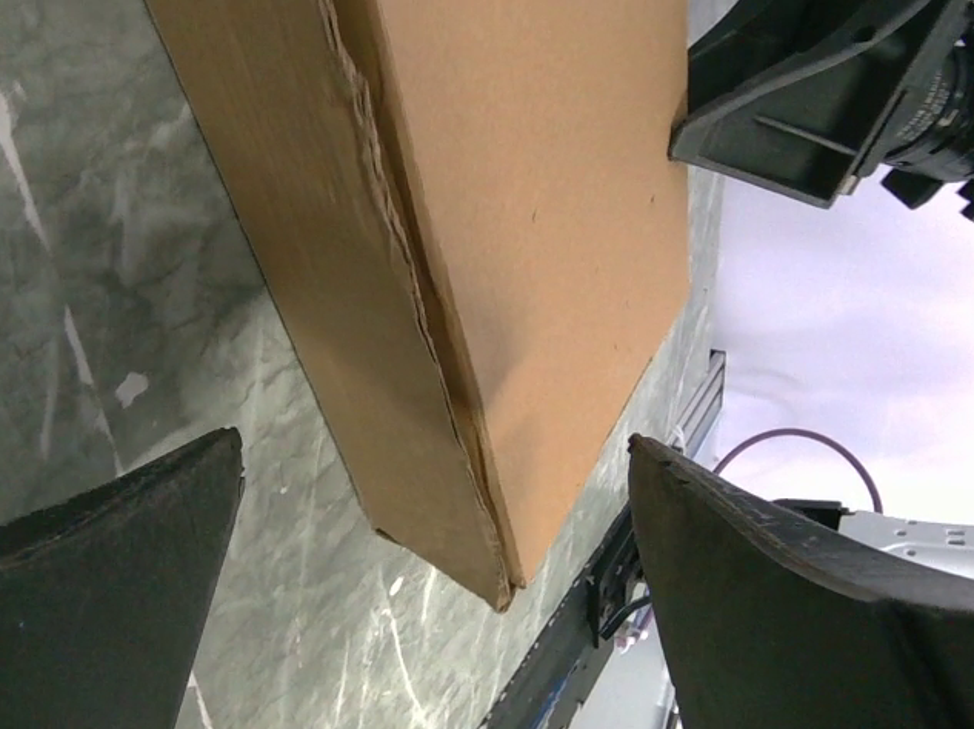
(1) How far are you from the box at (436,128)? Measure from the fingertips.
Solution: 0.067 m.
